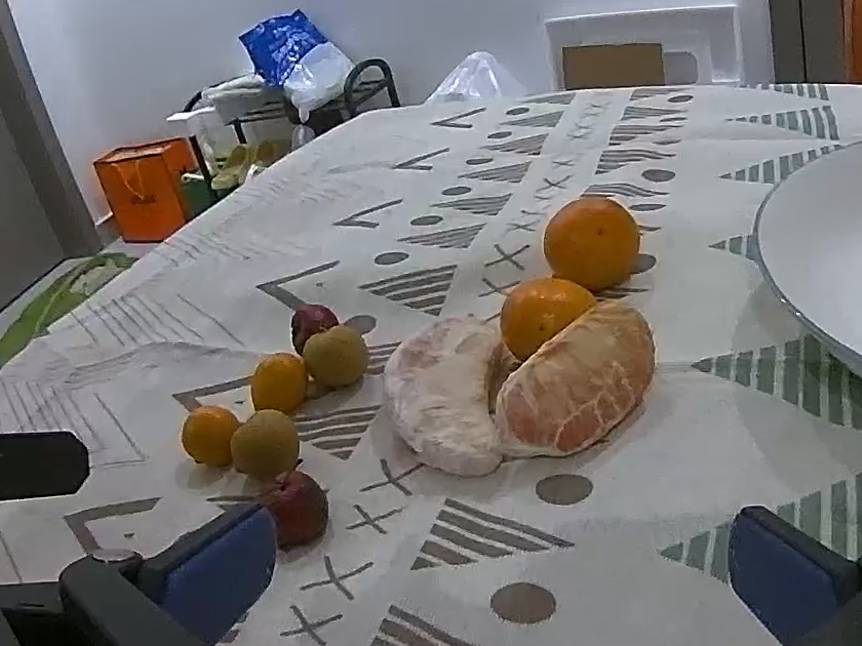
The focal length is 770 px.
<question>gripper aperture needed for the pomelo seen at (577, 386)? Round it. Use a full sentence.</question>
<answer>The pomelo seen at (577, 386) is roughly 0.04m across.</answer>
<question>How far from the camera would you say the pomelo seen at (577, 386) is? Round it. Use a full sentence.</question>
<answer>The camera is separated from the pomelo seen at (577, 386) by 0.26m.</answer>
